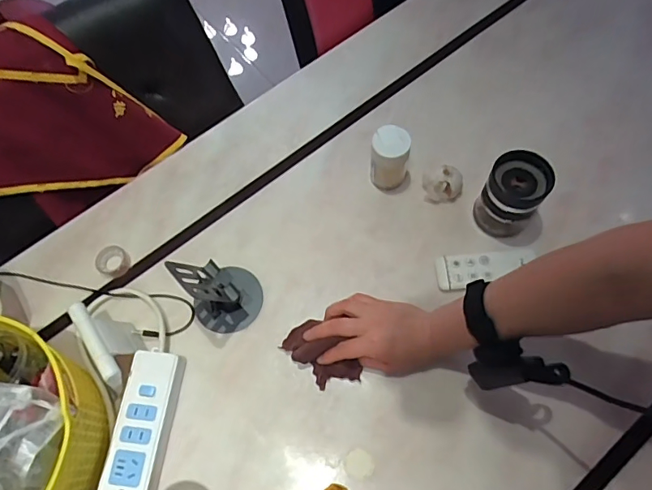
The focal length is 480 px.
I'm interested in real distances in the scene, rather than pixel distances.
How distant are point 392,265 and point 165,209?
1.126 feet

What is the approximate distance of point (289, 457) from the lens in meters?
0.55

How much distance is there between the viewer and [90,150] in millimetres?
664

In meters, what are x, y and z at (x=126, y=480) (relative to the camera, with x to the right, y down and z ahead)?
(-0.217, 0.256, 0.518)

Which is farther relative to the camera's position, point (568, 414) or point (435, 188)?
point (435, 188)

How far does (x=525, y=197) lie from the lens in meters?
0.59

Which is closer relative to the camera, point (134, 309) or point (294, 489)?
point (294, 489)

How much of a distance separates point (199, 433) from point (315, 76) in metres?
0.64

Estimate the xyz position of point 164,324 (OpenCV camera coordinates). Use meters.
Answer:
(-0.209, 0.102, 0.614)

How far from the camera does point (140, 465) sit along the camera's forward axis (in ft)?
1.72

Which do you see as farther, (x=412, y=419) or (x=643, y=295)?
(x=412, y=419)

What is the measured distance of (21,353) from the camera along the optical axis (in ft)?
1.70

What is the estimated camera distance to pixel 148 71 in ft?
2.23

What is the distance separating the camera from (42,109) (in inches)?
23.23

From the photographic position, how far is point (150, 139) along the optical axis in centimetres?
69.9

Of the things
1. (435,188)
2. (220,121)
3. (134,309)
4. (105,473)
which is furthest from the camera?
(220,121)

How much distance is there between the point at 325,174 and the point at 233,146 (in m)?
0.15

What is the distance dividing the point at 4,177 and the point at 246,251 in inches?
12.72

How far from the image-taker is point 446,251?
2.165 feet

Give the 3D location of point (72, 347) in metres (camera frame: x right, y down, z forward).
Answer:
(-0.327, 0.132, 0.614)

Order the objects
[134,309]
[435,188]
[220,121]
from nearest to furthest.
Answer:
[134,309]
[435,188]
[220,121]

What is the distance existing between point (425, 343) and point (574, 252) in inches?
7.65

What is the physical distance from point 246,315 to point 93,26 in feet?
1.40
